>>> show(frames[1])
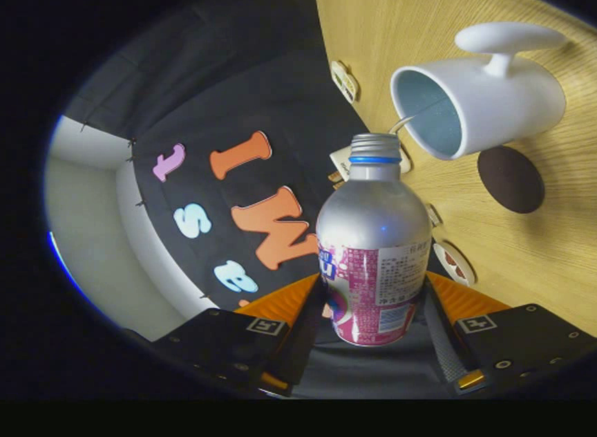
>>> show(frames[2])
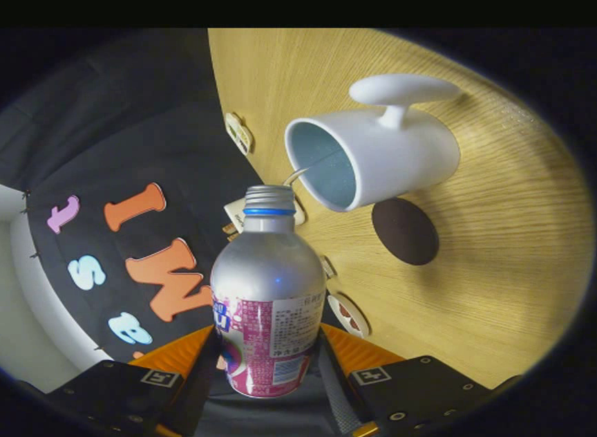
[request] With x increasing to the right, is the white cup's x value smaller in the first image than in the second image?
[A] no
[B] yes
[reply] A
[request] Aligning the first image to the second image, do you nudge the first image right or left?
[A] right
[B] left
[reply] B
